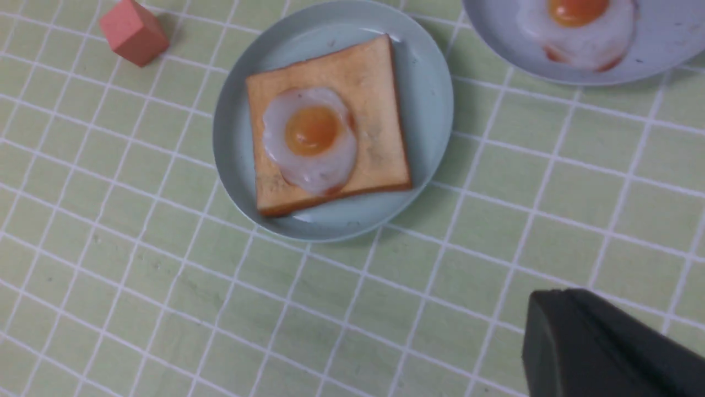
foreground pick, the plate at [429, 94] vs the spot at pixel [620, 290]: The spot at pixel [620, 290].
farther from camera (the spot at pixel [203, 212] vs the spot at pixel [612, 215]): The spot at pixel [203, 212].
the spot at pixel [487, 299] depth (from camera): 13.3 inches.
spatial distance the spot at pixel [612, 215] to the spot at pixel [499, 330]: 4.1 inches.
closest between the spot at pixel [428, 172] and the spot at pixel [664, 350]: The spot at pixel [664, 350].
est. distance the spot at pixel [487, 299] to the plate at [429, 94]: 6.0 inches.
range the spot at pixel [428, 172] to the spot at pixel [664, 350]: 11.0 inches.
